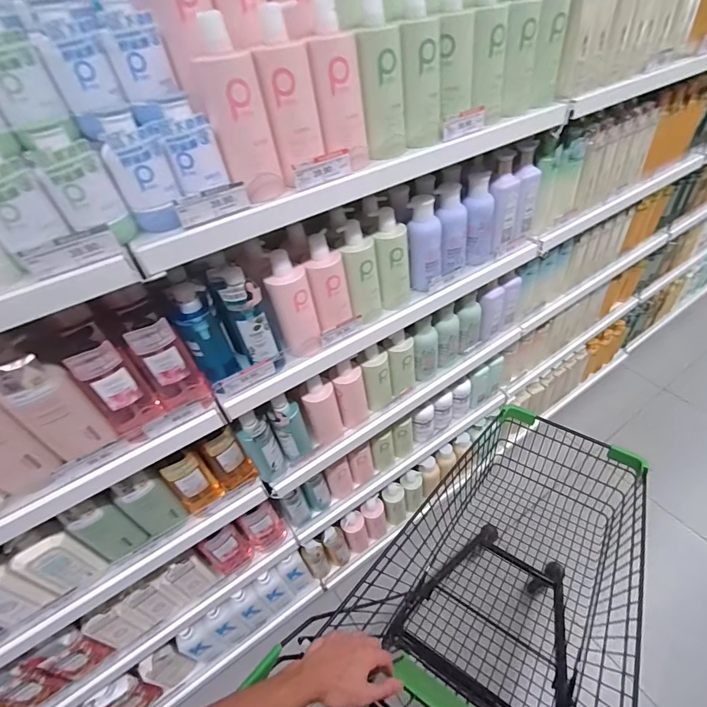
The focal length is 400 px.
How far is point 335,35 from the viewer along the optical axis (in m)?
0.593

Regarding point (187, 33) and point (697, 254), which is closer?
point (187, 33)

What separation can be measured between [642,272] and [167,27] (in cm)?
182.9

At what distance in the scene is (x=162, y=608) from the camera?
3.388 feet

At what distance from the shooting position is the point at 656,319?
1.945 meters

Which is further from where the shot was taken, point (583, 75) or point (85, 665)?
point (85, 665)

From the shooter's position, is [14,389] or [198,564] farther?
[198,564]

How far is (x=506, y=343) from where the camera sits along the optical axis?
1.286 meters

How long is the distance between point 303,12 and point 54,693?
1.455 metres

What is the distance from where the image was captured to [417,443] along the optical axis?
131.8cm

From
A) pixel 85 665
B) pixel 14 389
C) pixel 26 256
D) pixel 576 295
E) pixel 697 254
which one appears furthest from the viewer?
pixel 697 254

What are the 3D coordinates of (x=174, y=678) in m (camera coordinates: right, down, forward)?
(-0.507, 0.937, 1.172)

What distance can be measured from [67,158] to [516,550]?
122.2 centimetres

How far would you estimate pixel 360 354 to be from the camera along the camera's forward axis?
976mm

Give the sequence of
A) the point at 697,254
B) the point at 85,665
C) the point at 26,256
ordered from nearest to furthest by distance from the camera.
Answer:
the point at 26,256 → the point at 85,665 → the point at 697,254

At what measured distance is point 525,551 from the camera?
41.15 inches

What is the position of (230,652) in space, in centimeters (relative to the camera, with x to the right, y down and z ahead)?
(-37.2, 92.4, 124.9)

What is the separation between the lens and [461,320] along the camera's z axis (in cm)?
111.0

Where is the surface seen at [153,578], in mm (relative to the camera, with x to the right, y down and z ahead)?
(-457, 523, 956)

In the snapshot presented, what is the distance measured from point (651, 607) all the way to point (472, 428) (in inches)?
41.71

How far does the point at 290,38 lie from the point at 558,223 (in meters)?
0.830

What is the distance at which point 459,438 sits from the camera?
4.696 feet

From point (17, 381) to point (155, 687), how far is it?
1065 millimetres
